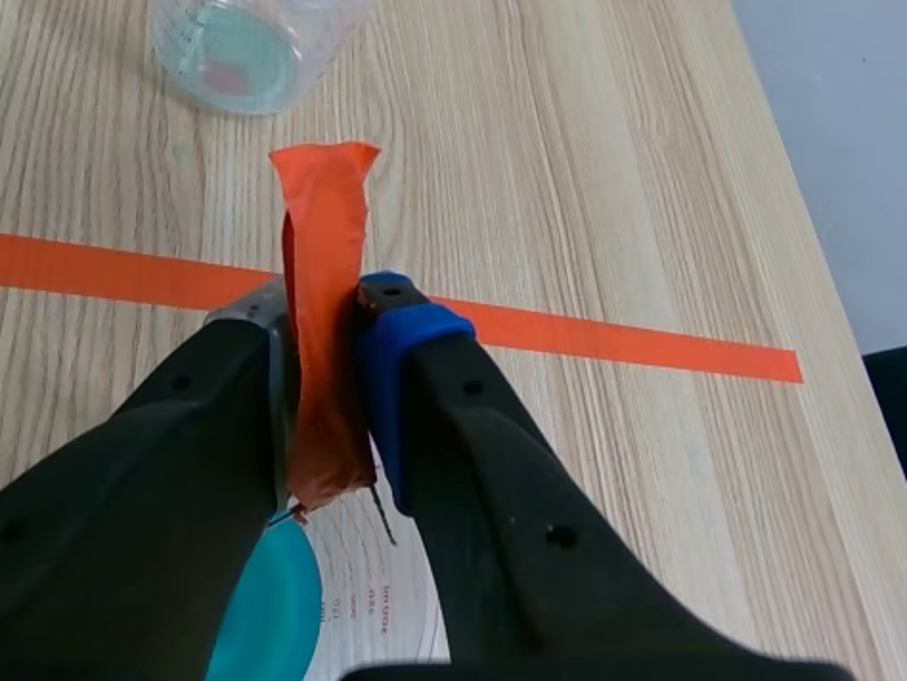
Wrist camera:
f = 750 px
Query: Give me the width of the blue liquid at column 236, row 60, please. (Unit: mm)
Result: 53
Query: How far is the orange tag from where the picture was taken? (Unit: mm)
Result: 121
